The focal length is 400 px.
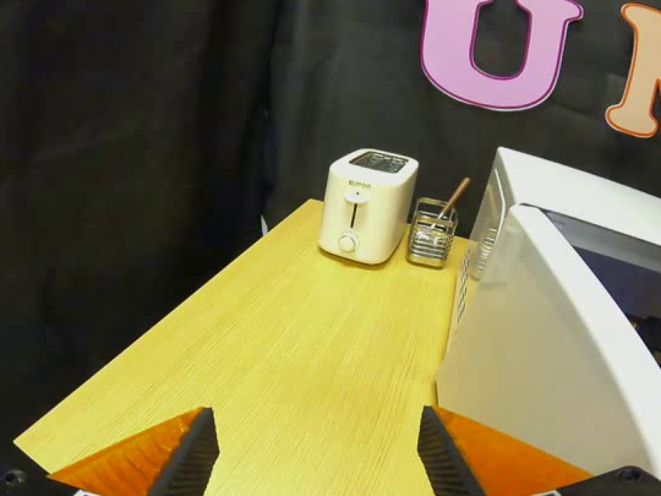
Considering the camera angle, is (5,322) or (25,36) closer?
(25,36)

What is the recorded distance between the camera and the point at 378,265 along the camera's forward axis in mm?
647

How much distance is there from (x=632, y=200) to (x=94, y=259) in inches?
29.32

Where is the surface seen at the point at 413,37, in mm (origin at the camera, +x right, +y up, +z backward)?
(174, 492, -687)

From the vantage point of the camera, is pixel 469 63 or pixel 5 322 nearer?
pixel 5 322

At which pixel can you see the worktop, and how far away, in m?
(296, 385), 0.394 m

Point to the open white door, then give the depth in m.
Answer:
[561, 372], 0.179 m

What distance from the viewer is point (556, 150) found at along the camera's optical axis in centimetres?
66.0

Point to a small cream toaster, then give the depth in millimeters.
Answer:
(367, 207), 595 millimeters

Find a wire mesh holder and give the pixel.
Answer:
(432,238)

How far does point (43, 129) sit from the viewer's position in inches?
14.25

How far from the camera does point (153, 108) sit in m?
0.517

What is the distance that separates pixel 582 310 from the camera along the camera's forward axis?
0.176 m

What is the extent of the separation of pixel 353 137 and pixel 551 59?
0.467 m

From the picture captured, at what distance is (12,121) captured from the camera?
317 mm

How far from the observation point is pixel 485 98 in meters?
0.686

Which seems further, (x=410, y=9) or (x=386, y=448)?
(x=410, y=9)

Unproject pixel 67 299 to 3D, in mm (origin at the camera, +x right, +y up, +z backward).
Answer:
(-377, -85, -467)

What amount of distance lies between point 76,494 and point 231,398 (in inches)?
12.66

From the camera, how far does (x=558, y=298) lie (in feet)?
0.667

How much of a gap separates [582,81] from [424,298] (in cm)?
55.3
